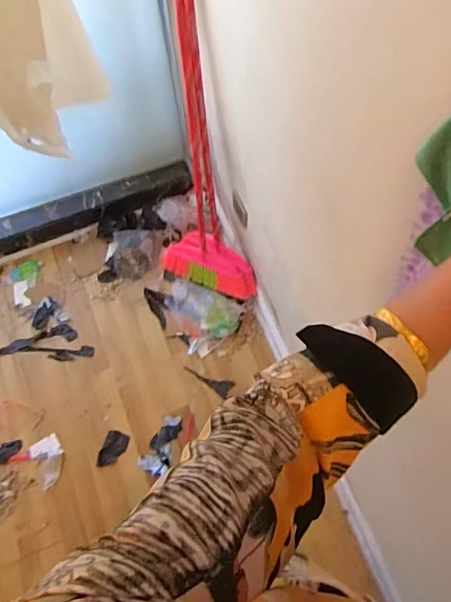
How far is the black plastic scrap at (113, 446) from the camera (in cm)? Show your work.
Opposite edges: (119, 430), (102, 467)
Actual span ≈ 12.6 cm
Span in pixels = √((119 - 102)² + (467 - 430)²) = 41 px
Focal length ≈ 450 px
Distance from the camera = focal length · actual span / span in pixels = 450 · 12.6 / 41 = 138.3 cm
